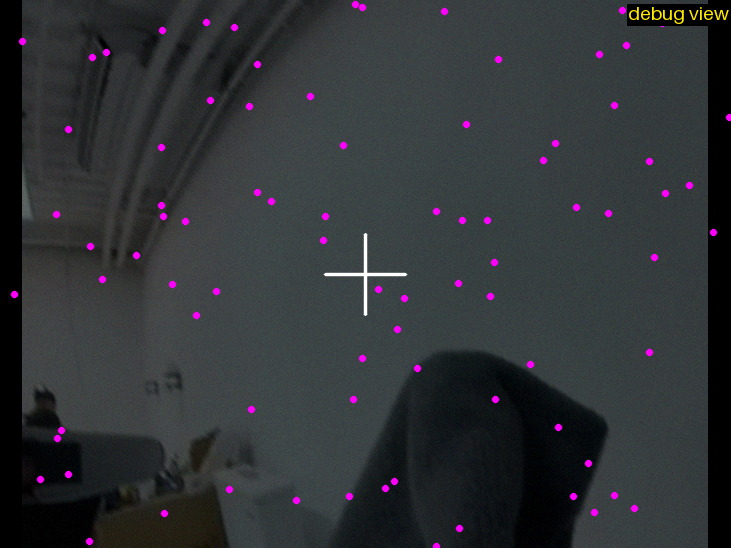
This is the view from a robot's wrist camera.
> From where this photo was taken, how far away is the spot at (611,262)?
380 millimetres
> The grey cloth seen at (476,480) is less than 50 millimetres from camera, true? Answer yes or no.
No
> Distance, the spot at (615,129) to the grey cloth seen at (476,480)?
540 millimetres
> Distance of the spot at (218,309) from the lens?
1523 millimetres
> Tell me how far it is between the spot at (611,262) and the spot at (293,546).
942 millimetres
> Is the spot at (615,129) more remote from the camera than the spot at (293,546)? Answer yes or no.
No
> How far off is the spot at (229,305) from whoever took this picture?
1414 millimetres
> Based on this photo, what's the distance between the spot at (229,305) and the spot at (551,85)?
1307 millimetres
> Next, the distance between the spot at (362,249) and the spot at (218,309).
989 millimetres
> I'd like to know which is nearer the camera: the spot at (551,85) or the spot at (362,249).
The spot at (551,85)
